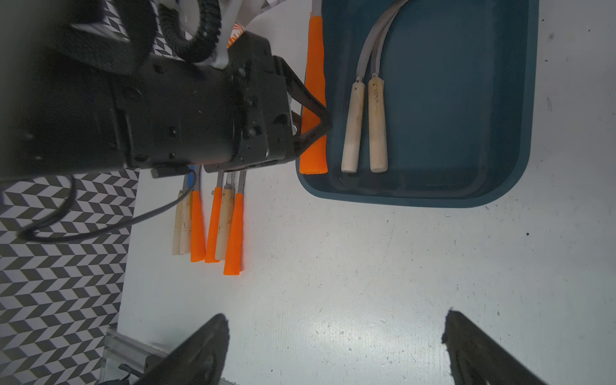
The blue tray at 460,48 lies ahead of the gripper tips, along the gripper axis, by 27cm.
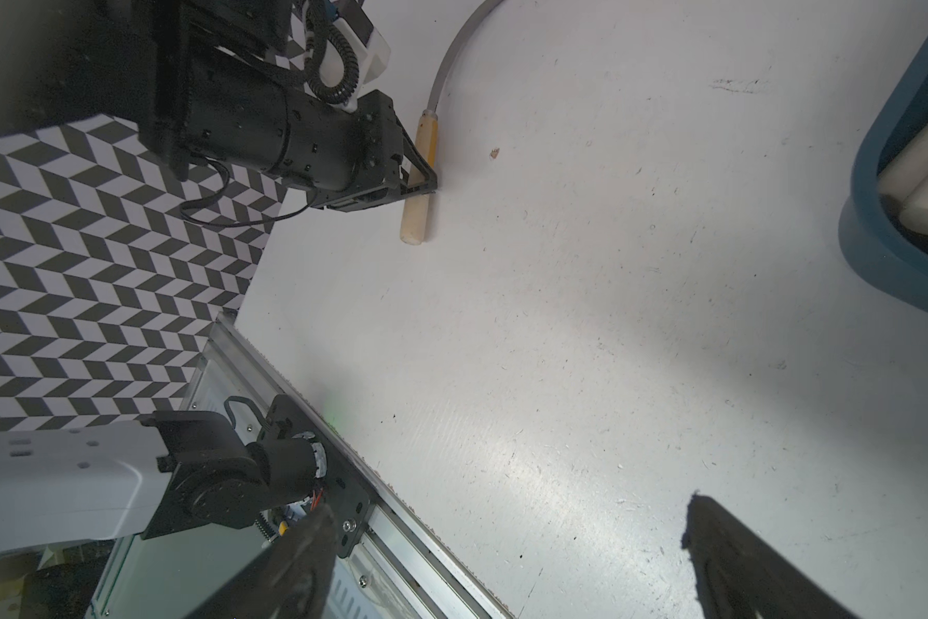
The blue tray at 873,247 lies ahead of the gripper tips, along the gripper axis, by 10cm.
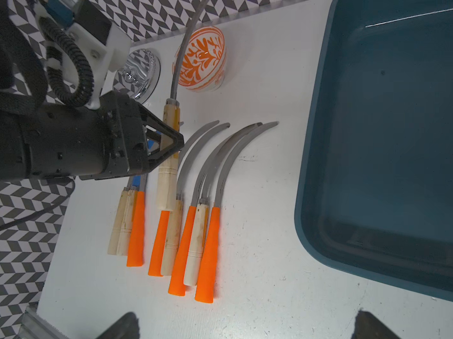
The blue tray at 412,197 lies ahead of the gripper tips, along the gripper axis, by 17cm.
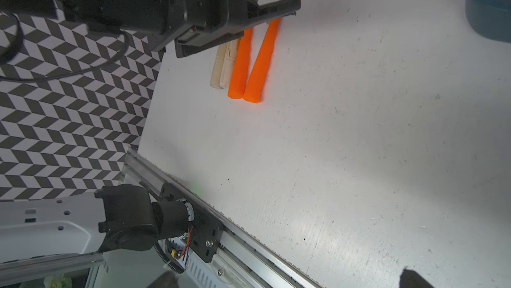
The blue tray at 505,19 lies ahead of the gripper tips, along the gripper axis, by 14cm.
